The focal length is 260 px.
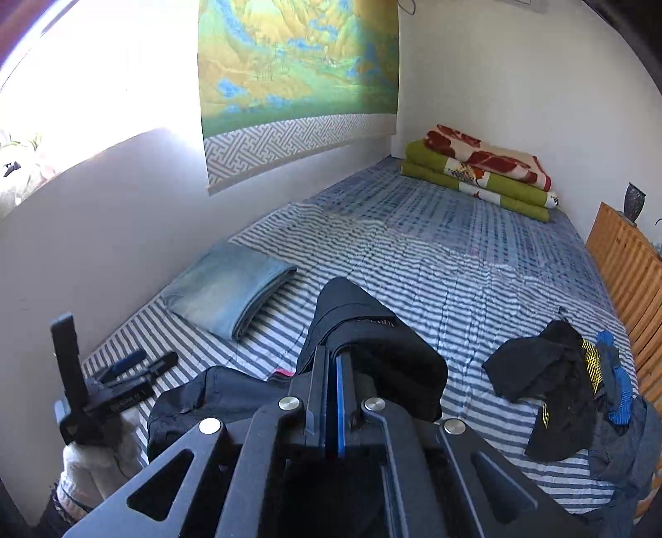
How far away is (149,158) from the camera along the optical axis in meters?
0.434

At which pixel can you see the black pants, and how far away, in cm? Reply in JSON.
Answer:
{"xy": [372, 347], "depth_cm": 11.8}

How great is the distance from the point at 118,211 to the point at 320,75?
864 mm

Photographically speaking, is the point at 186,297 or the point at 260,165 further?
the point at 260,165

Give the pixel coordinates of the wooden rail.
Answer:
(620,265)

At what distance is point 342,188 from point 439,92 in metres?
1.102

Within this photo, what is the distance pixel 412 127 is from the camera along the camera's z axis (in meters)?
1.538

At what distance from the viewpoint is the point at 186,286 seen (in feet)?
1.749

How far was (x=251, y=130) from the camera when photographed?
0.628 meters

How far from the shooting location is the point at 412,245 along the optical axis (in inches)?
28.27

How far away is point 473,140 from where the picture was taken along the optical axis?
1206mm

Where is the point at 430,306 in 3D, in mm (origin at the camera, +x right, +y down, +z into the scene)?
(218, 53, 530)

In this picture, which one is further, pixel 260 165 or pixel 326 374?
pixel 260 165

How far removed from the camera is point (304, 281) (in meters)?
0.602

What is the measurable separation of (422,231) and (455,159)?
0.677 meters

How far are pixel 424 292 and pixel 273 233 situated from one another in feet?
1.623

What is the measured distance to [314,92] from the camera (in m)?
0.780

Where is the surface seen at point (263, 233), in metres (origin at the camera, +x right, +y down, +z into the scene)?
(-0.221, -0.161, 0.795)

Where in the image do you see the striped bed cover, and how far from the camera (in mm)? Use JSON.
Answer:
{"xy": [476, 289], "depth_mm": 562}

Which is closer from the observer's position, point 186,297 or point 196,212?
point 186,297
